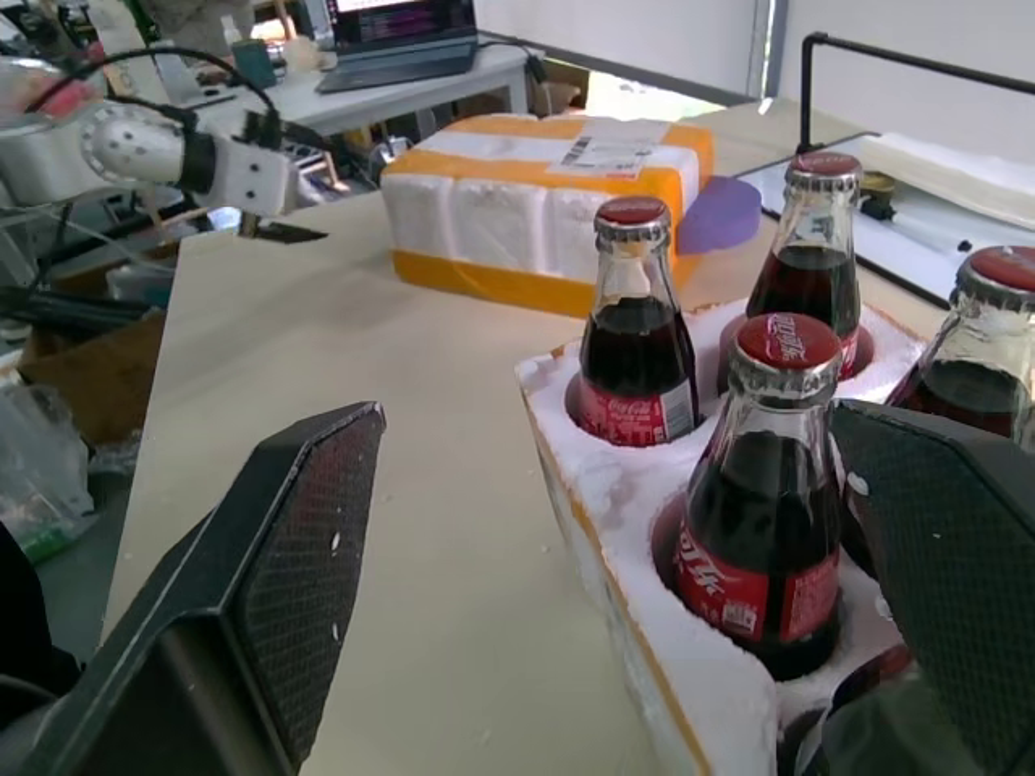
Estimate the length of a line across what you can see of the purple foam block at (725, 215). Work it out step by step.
Real span ~ 6.3 cm
Opposite edges: (686, 215), (760, 215)
Span in pixels = 760 - 686 = 74 px
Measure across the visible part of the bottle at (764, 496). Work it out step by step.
Real span ~ 4.3 cm
Opposite edges: (687, 495), (837, 497)
Span in pixels = sqrt((837 - 687)**2 + (497 - 495)**2) = 150 px
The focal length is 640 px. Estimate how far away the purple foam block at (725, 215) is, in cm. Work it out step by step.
Depth = focal length * real span / span in pixels = 640 * 6.3 / 74 = 54.5 cm
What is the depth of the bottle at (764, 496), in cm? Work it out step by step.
Depth = focal length * real span / span in pixels = 640 * 4.3 / 150 = 18.3 cm
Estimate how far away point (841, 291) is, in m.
0.270
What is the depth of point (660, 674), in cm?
19.0
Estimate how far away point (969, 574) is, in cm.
7.0
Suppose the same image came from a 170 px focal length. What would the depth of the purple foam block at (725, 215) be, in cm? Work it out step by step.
Depth = focal length * real span / span in pixels = 170 * 6.3 / 74 = 14.5 cm
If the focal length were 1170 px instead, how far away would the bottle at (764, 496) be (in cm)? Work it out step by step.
Depth = focal length * real span / span in pixels = 1170 * 4.3 / 150 = 33.5 cm
